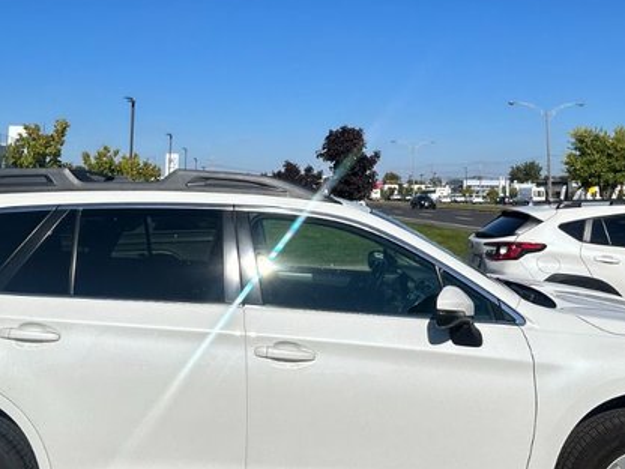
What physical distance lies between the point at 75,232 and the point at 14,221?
0.28 m

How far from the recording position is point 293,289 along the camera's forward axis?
11.6 ft

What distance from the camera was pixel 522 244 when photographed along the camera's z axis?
26.3ft

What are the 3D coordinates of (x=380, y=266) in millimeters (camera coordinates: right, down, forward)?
(331, 142, 3852)

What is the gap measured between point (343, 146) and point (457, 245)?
54.1 feet

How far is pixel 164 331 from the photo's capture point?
335 centimetres

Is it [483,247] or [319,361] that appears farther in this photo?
[483,247]

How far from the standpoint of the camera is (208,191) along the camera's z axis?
3689 mm

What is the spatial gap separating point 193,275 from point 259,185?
0.63 meters

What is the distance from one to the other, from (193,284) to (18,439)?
0.92m

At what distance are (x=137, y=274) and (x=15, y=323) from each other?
532mm

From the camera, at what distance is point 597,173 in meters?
52.6

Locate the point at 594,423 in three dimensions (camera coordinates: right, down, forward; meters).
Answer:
(1.19, 0.78, 3.47)

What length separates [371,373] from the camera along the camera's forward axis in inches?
132

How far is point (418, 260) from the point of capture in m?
3.64

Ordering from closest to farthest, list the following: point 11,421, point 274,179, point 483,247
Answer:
point 11,421, point 274,179, point 483,247

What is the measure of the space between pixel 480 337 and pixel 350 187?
2964cm

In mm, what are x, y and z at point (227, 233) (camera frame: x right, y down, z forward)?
(-382, -15, 3551)

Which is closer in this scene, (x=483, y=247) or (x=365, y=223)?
(x=365, y=223)

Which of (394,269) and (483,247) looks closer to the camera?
(394,269)

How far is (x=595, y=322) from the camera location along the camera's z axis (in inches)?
142

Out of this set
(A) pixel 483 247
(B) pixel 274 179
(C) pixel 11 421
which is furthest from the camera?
(A) pixel 483 247

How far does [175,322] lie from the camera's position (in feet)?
11.1
